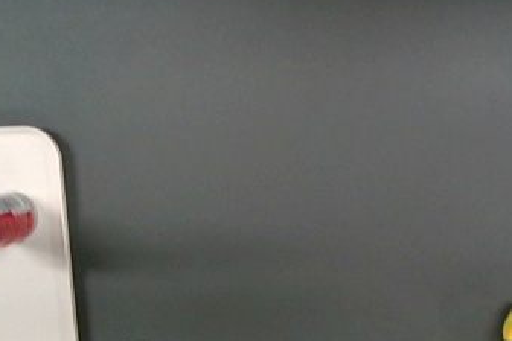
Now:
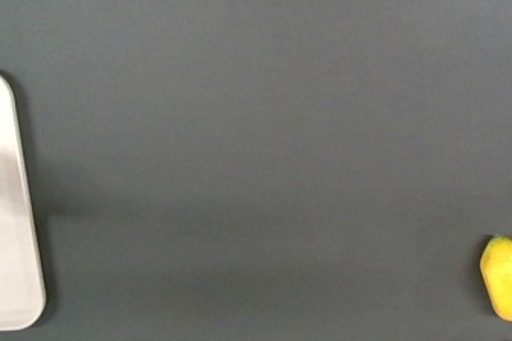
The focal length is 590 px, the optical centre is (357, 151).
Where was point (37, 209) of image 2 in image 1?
[76, 263]
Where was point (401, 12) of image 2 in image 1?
[430, 87]
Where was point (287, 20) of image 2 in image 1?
[322, 92]
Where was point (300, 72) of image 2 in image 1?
[333, 141]
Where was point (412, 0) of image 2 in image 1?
[441, 76]
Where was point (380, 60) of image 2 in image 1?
[409, 131]
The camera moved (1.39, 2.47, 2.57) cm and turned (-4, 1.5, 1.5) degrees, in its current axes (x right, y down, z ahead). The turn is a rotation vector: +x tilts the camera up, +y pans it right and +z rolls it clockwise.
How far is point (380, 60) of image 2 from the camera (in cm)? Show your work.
Match in image 1: (409, 131)
Lens distortion: small
With the camera's turn undone = (409, 131) rotated by (4, -1.5, -1.5) degrees = (393, 89)
Disparity in y = 89 - 60 = 29 px
Pixels from centre = 89 - 151 = -62 px
Depth = (focal length * move down - pixels from centre * move ahead) / disparity = (590 * 2.47 - (-62) * 2.57) / 29 = (1457.3 - (-159.34)) / 29 = 1616.64 / 29 = 55.7 cm
